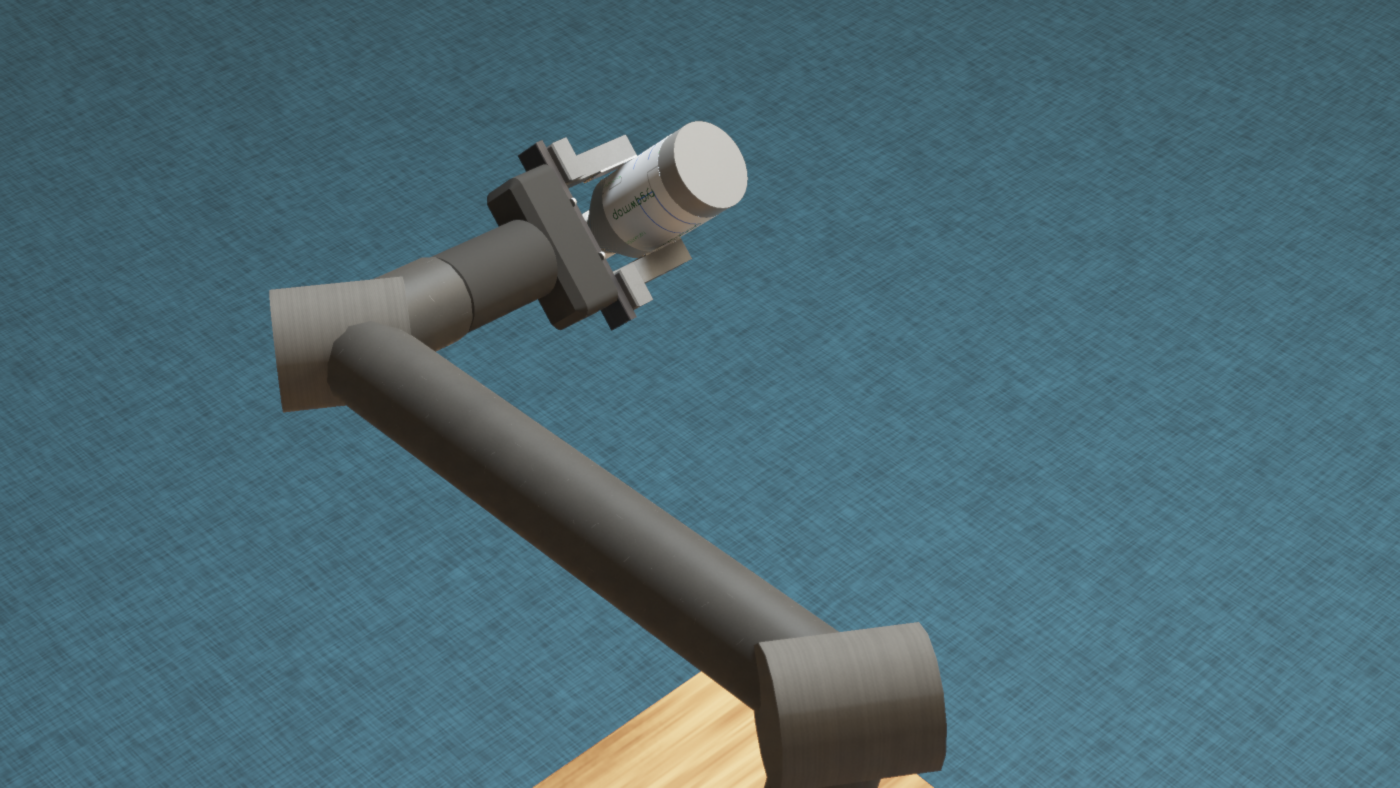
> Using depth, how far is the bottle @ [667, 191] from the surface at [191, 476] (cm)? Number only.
140
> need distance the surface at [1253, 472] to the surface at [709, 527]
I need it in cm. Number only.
61
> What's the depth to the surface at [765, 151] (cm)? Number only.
310
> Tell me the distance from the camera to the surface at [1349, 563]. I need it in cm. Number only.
253
